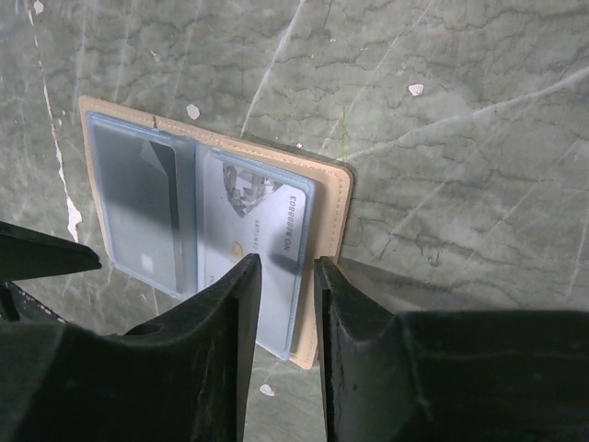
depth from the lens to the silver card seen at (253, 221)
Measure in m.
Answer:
0.156 m
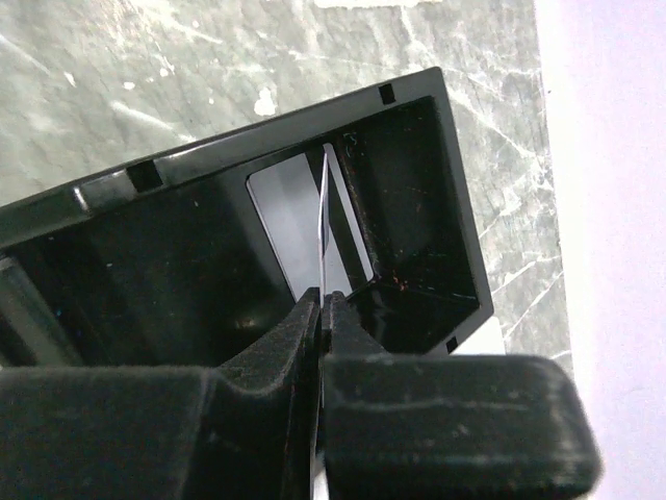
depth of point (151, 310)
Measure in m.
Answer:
0.179 m
